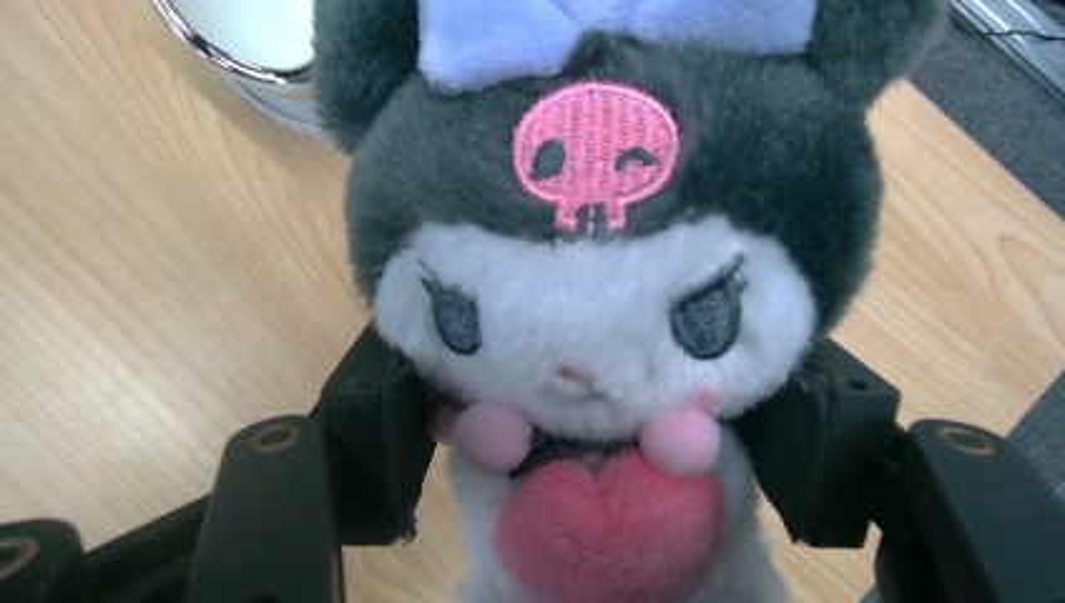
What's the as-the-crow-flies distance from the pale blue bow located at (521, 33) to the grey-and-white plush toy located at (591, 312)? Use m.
approximately 0.033 m
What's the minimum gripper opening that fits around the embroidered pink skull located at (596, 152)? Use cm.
approximately 1.6 cm
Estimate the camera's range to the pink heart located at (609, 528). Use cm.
approximately 7.0 cm
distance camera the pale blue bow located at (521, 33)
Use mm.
approximately 60 mm
